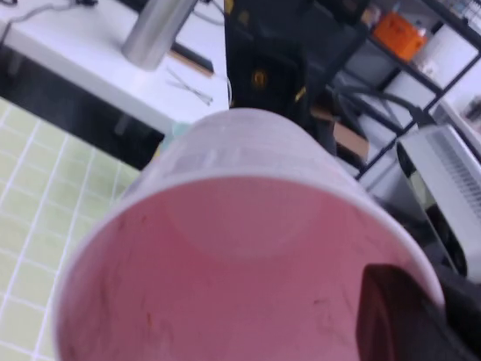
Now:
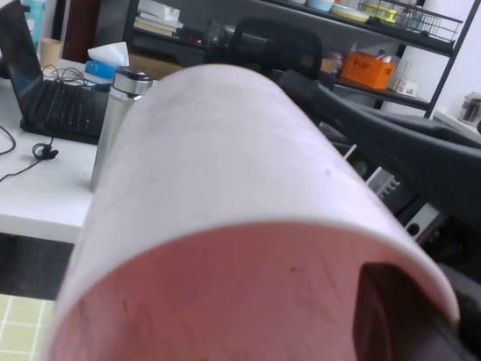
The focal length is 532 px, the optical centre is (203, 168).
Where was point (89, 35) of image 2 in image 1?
out of view
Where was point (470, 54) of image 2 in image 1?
out of view
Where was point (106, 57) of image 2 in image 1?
out of view
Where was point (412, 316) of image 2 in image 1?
on the gripper
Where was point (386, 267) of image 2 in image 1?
on the gripper
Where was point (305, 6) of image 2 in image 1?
out of view
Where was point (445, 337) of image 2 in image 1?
on the gripper
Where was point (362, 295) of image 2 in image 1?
on the gripper
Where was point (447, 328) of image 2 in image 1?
on the gripper
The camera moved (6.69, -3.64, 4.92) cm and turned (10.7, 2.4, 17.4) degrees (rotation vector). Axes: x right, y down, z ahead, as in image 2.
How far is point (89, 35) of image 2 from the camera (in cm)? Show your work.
Same point in image 1: out of view, so can't triangulate
Estimated depth ≈ 213.8 cm
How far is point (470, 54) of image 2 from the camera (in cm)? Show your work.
Same point in image 1: out of view, so can't triangulate
Estimated depth ≈ 229.8 cm
